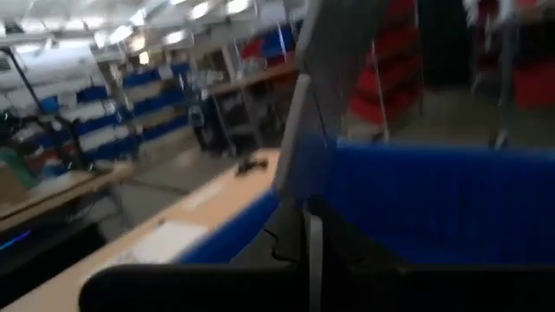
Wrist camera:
distance from camera to the spot at pixel (342,179) in cm?
Answer:
55.2
I want to know how far the spot at pixel (22,199) is from the camera. (in cm)
Answer:
177.8
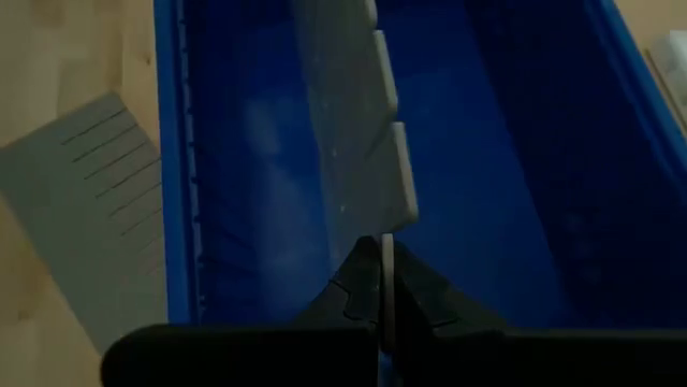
distance from camera to the spot at pixel (554,126) in cm?
Answer:
40.1
I want to know how far the spot at pixel (664,54) is from the camera. (in cm)
Answer:
58.1
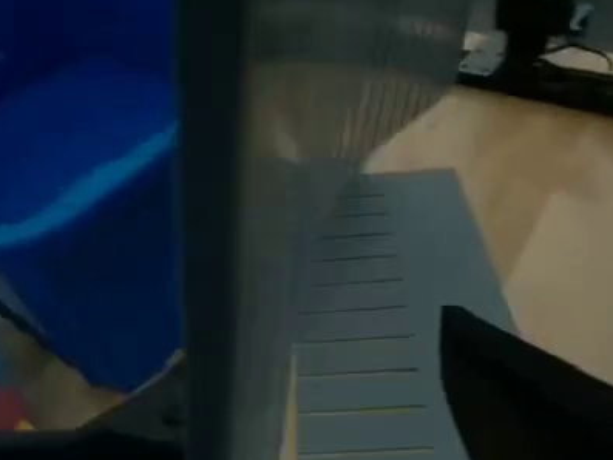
distance from camera to the spot at pixel (428,270) in cm?
Answer:
47.9
I want to know how far the spot at pixel (301,363) is from the camera. (in cm)
Answer:
41.6
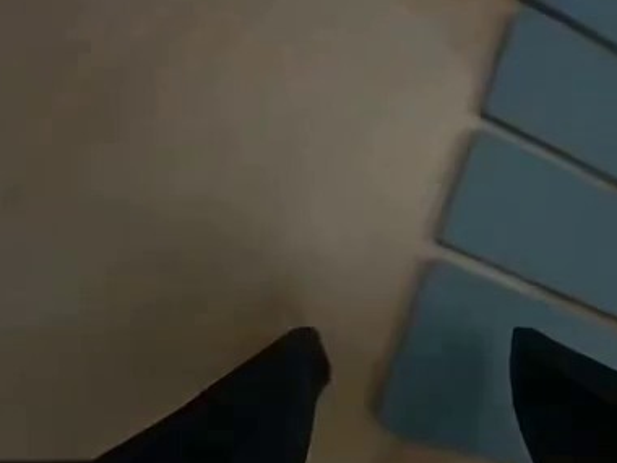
distance from camera to the spot at pixel (210,400) in cm?
Answer:
7.2
I want to know how far the spot at pixel (345,429) is from the camera. (in cm)
Answer:
11.7
